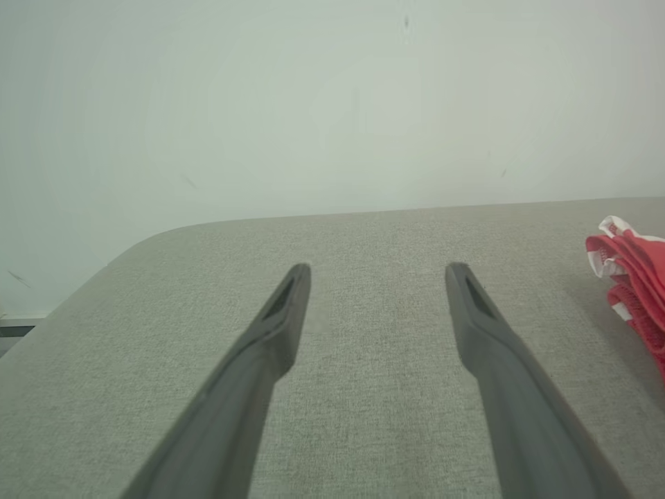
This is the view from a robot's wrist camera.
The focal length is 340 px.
- How far away does the surface at [560, 129] sit from the point where this was shot (cm)? No need to be exact.
- Roughly 57 centimeters.
- Which is nearer to the camera, would you say: the surface at [352, 190] or the surface at [2, 328]?
- Should be the surface at [352, 190].
- Please report the distance between the lens and the surface at [46, 106]. Answer in cm. No need to be exact.
- The camera is 62 centimeters from the surface at [46, 106].
